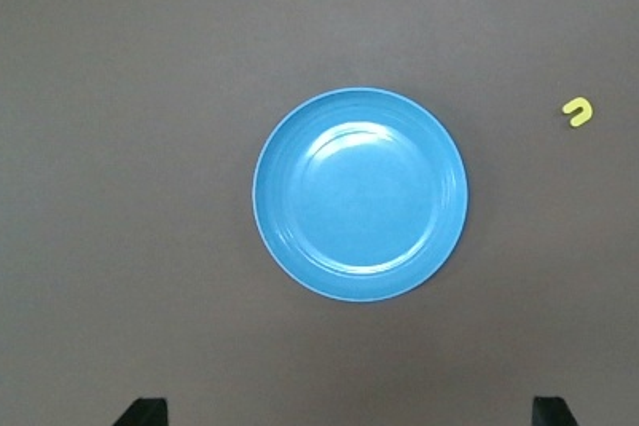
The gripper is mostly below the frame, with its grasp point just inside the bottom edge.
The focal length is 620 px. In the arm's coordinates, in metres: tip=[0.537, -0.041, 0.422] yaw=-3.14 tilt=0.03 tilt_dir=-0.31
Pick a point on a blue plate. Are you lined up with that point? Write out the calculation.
Blue plate: at (359, 193)
Spot straight below the gripper: (393, 208)
Offset right in the image ≈ -0.032 m
Offset up in the image ≈ 0.014 m
Image right, in the arm's axes = (cos(yaw), sin(yaw)) = (cos(-3.14), sin(-3.14)) = (-1.000, -0.002)
Image up, in the arm's axes = (-sin(yaw), cos(yaw)) = (0.002, -1.000)
Move = offset right × image right + offset up × image up = -0.032 × (-1.000, -0.002) + 0.014 × (0.002, -1.000) = (0.032, -0.014) m
Target = tip + move = (0.537, -0.041) + (0.032, -0.014) = (0.569, -0.055) m
Distance to move = √(0.032² + (-0.014)²) = 0.035 m
Lined up (within 0.02 m)? 0.035 ≥ 0.02, so no
